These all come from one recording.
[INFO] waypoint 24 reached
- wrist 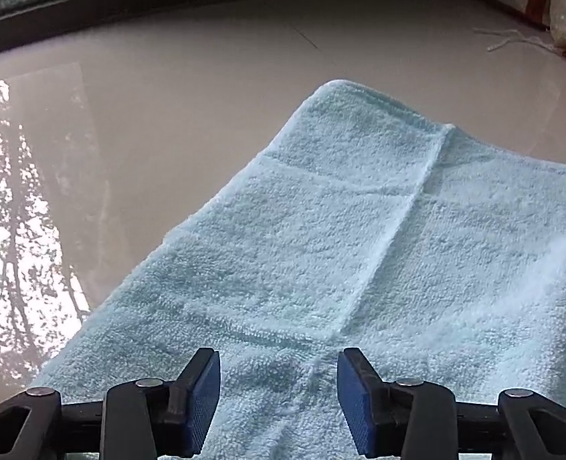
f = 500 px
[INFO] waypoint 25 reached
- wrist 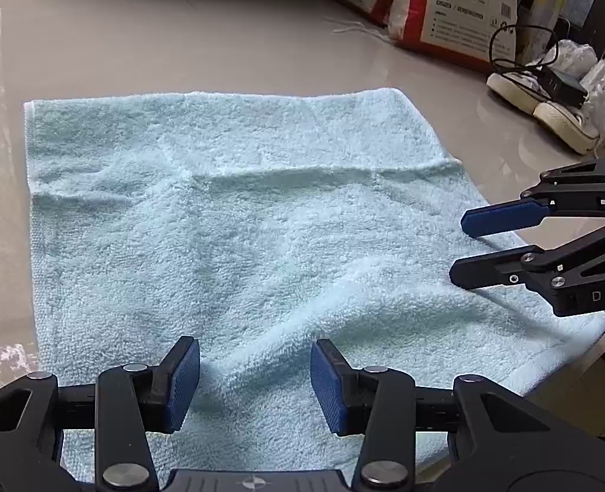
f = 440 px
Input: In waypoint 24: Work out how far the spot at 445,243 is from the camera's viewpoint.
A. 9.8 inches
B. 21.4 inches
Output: A
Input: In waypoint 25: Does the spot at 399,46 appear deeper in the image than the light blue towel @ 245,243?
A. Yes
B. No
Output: A
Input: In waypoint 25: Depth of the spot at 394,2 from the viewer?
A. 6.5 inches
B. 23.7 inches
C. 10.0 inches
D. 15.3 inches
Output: B
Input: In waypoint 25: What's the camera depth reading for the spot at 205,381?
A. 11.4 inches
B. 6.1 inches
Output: B
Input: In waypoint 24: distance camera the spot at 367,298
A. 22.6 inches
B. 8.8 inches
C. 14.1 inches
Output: B
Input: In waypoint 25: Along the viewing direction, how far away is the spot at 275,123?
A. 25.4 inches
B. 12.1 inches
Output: B
